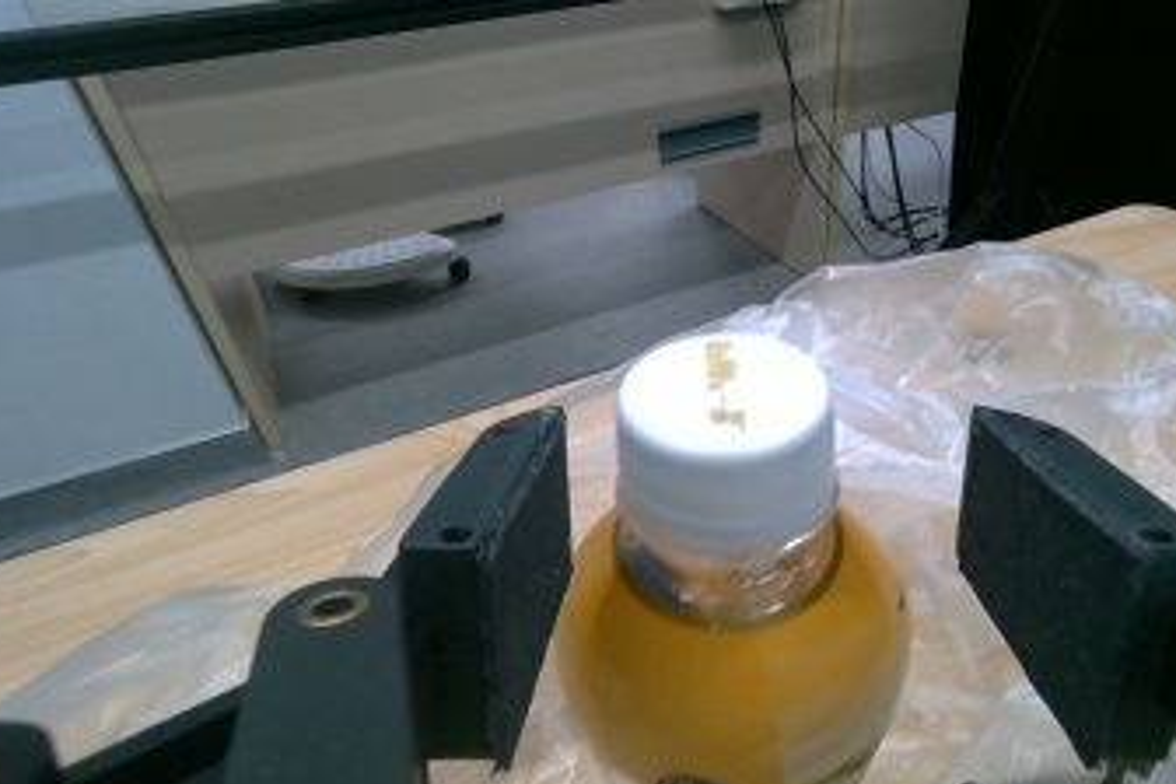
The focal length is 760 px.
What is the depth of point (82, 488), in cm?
123.1
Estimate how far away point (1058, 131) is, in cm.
130.3
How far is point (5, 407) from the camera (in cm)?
110.5
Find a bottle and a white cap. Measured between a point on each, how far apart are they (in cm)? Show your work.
Bottle: at (733, 607), depth ≈ 10.6 cm
White cap: at (726, 393), depth ≈ 10.1 cm
Offset in the image plane ≈ 3.0 cm
Depth offset = 10.6 − 10.1 = 0.5 cm
Distance = √(offset in the image plane² + depth offset²) = √(3.0² + 0.5²) = 3.0 cm
